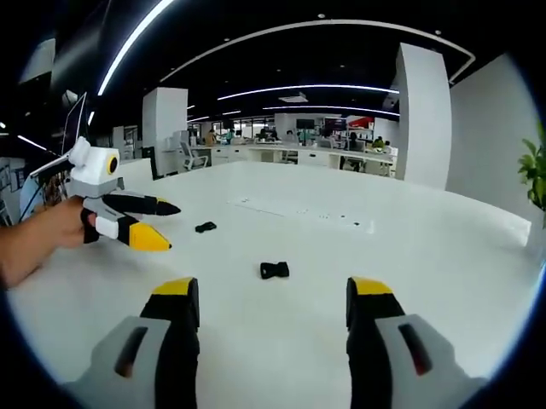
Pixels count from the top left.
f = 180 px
> is the power strip seen at 303,213 further away than 500 mm from cam
(Y/N)
N.
> Quick sanity check: point 200,315 more than 270 mm out from the camera? (Y/N)
N.
> is point 399,273 closer than 300 mm to the camera
(Y/N)
Y.
> How far is point 228,352 to the power strip seen at 303,213 (millimeters)? Tell me briefly.
Best guess: 265 mm.
> Any idea how far point 425,237 is from point 399,273 (millimeters)? Answer in a sentence.
I get 134 mm.
> How far is it from point 200,315 over to point 185,185 (millimeters)? Tell me briefly.
Somewhere around 480 mm.
